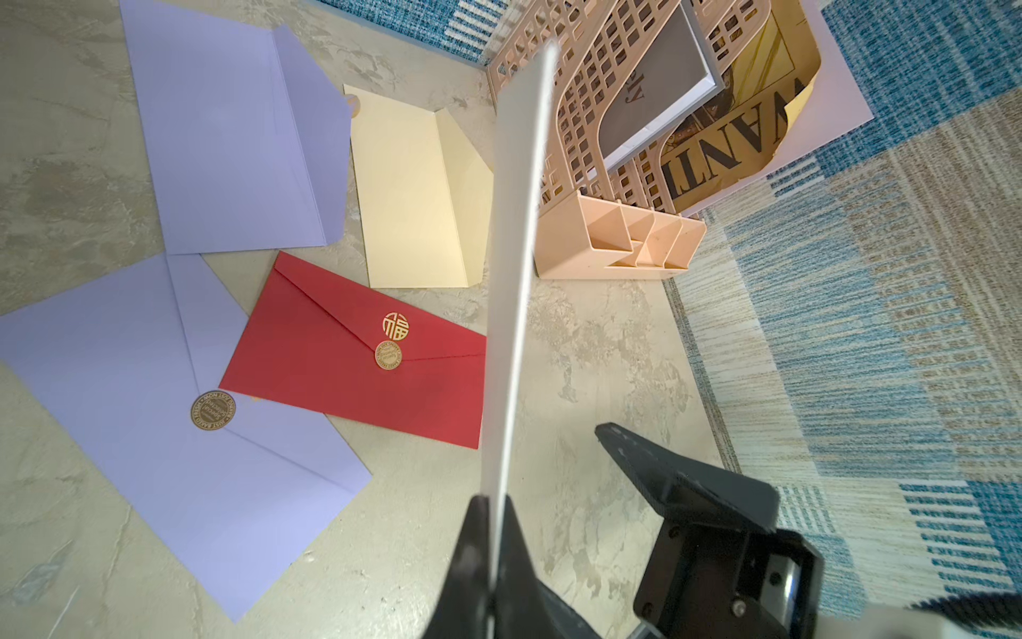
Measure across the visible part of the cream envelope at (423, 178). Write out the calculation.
Actual size ≈ 21.5 cm
Opposite edges: (415, 106), (436, 287)
Apparent size = √((436 − 415)² + (287 − 106)²) = 182 px
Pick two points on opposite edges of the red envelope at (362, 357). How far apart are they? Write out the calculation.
Actual size ≈ 10.7 cm
Opposite edges: (348, 418), (378, 292)
Apparent size = √((378 − 348)² + (418 − 292)²) = 130 px
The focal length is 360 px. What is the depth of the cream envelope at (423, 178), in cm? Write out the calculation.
Depth = focal length × actual size / apparent size = 360 × 21.5 / 182 = 42.5 cm
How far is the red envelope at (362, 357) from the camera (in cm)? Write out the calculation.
Depth = focal length × actual size / apparent size = 360 × 10.7 / 130 = 29.6 cm
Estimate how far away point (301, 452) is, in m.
0.267
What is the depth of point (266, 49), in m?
0.345
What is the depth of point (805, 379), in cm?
55.6
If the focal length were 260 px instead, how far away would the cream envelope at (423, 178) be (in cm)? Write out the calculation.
Depth = focal length × actual size / apparent size = 260 × 21.5 / 182 = 30.7 cm
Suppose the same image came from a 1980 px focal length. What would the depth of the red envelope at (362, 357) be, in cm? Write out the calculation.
Depth = focal length × actual size / apparent size = 1980 × 10.7 / 130 = 163.0 cm
